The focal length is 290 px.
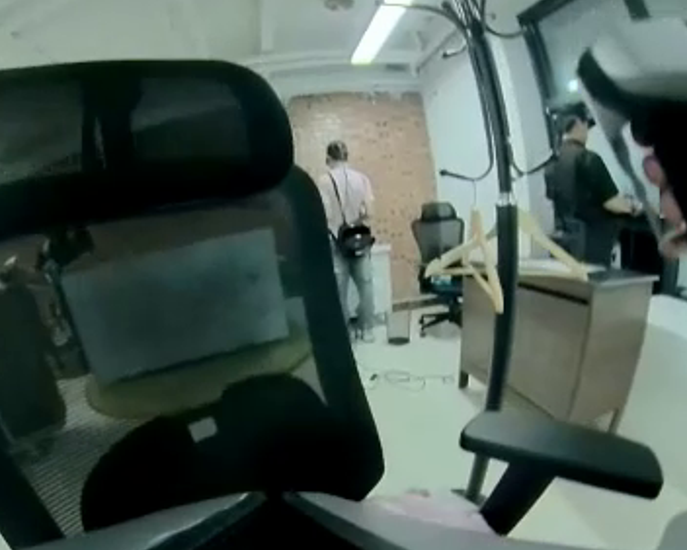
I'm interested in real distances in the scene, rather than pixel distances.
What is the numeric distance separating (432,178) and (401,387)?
2.62 metres

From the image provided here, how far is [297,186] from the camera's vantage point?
1.347 feet

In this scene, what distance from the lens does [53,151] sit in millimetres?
187

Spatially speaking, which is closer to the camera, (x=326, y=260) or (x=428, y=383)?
(x=326, y=260)

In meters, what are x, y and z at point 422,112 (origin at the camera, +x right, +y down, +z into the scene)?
(0.960, -1.928, 3.494)

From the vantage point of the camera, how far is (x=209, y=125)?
0.28 m

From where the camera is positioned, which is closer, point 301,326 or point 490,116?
point 301,326

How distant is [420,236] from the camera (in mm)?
2919

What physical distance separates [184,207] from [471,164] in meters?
3.21

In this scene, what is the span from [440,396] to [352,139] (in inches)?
108.43

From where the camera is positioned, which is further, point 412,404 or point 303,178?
point 412,404

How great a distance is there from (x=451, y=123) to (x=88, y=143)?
353.1cm

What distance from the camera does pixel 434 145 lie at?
3463 mm

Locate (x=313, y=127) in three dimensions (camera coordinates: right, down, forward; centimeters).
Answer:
(-27.4, -159.4, 317.3)

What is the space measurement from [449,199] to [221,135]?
11.225 ft

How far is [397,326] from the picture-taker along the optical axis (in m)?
2.68

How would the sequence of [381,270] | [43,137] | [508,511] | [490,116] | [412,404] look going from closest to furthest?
[43,137] → [508,511] → [490,116] → [412,404] → [381,270]

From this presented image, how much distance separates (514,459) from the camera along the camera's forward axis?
0.31 m

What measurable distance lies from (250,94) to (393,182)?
3.33 metres

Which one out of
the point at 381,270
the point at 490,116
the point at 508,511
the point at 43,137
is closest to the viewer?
the point at 43,137

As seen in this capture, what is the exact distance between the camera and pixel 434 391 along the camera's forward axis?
5.791ft

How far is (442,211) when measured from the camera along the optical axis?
9.503ft

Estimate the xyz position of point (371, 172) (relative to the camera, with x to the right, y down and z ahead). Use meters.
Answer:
(0.325, -1.131, 3.369)
